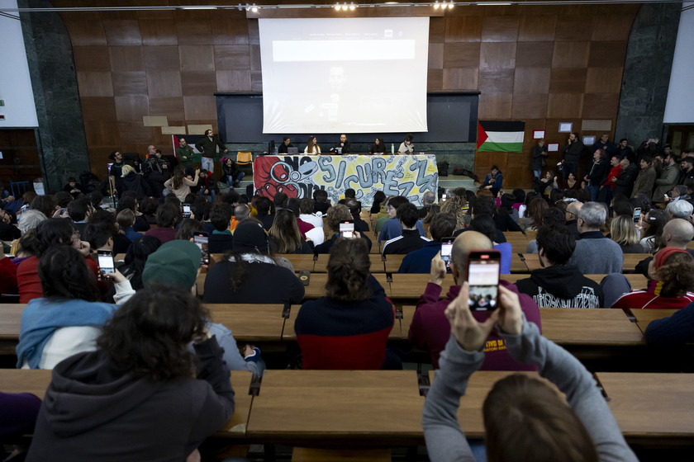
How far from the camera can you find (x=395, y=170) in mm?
9078

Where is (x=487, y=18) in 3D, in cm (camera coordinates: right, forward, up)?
(332, 1042, 502)

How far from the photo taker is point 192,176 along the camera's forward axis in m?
8.94

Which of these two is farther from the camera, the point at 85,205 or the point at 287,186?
the point at 287,186

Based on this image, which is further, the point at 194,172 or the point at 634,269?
the point at 194,172

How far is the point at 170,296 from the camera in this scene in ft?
4.19

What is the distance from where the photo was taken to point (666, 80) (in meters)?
9.82

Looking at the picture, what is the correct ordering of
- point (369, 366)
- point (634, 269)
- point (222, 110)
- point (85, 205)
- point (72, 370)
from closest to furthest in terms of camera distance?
point (72, 370) → point (369, 366) → point (634, 269) → point (85, 205) → point (222, 110)

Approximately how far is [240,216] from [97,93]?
8.80m

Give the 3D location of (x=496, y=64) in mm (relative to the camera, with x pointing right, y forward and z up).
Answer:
(3640, 10727, 4041)

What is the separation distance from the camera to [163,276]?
2209 mm

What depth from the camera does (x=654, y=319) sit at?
223 cm

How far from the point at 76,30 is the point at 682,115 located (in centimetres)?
1382

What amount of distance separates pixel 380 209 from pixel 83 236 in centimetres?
372

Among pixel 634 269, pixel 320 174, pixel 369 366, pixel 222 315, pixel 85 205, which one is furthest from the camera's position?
pixel 320 174

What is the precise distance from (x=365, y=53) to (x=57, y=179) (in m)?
7.71

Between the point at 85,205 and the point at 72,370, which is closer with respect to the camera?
the point at 72,370

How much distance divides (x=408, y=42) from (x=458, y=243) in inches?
383

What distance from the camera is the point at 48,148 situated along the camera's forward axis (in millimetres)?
9891

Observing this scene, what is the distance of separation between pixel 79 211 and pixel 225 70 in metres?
7.08

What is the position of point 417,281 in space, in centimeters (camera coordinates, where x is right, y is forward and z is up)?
(47, 297, -34)

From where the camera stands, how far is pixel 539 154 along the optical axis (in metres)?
10.7

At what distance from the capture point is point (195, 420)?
48.5 inches
